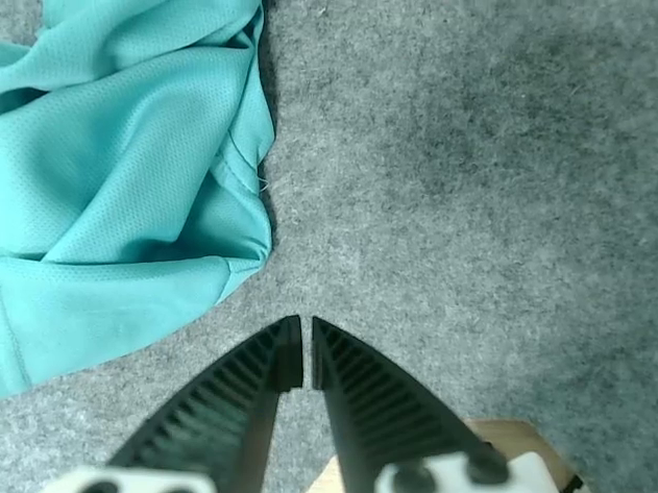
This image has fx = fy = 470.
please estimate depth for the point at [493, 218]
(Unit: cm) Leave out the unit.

21.3

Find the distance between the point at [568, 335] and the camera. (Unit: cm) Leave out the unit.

23.0

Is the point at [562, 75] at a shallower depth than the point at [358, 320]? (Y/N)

Y

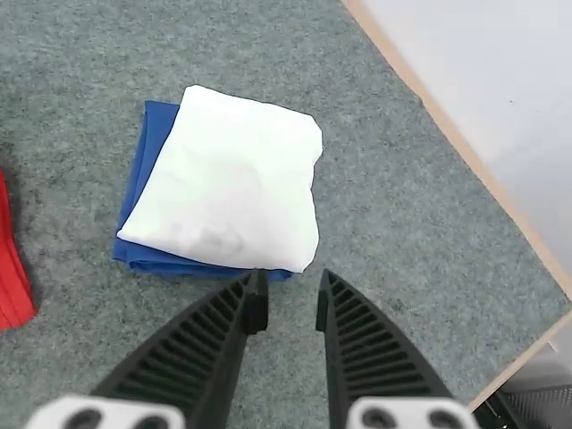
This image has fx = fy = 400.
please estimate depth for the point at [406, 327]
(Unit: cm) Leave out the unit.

33.9

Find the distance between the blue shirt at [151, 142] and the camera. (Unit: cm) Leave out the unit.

31.0

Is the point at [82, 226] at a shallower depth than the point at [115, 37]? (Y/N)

Y

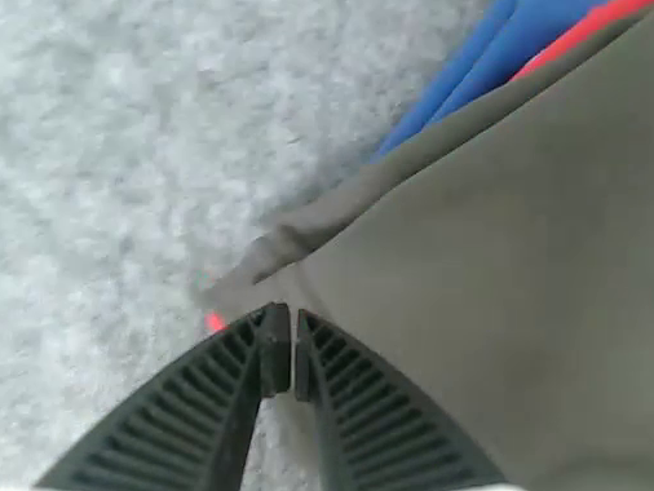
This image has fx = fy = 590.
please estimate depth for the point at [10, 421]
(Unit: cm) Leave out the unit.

22.6

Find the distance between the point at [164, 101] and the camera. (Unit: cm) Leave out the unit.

19.5

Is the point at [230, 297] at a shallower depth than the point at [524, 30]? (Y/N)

N

